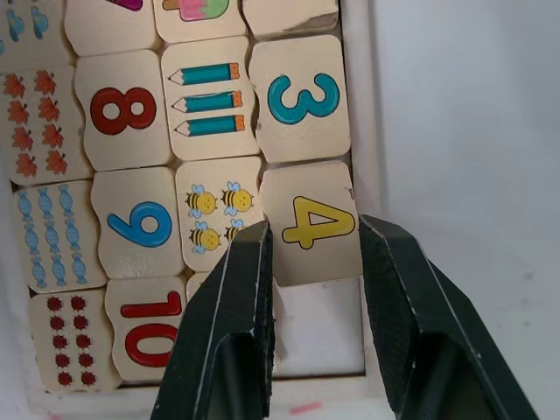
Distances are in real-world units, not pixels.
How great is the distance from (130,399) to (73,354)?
2.6cm

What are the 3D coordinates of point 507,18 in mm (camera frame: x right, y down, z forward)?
(69, -57, 101)

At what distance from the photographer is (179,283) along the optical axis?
0.369 feet

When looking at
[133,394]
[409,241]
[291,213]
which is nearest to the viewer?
[409,241]

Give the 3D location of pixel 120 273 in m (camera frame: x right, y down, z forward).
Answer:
(-0.053, 0.021, 0.113)

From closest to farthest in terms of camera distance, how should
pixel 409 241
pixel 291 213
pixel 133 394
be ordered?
pixel 409 241, pixel 291 213, pixel 133 394

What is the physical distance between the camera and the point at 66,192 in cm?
11.0

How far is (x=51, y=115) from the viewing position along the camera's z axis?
108 mm

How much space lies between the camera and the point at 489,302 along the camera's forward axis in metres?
0.112

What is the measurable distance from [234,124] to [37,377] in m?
0.115

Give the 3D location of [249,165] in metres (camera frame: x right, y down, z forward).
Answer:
(-0.009, -0.013, 0.107)

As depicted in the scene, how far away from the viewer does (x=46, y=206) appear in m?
0.112

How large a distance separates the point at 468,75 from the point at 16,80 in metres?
0.142

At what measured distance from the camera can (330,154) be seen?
104 mm

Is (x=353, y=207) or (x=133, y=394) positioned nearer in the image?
(x=353, y=207)

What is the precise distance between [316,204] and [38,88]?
0.095 metres

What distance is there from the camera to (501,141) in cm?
10.6

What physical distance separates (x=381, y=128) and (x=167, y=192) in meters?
0.070

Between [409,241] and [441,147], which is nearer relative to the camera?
[409,241]

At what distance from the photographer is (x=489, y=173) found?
0.351 feet

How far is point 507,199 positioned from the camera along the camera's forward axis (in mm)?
108

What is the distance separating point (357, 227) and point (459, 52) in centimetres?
6.3
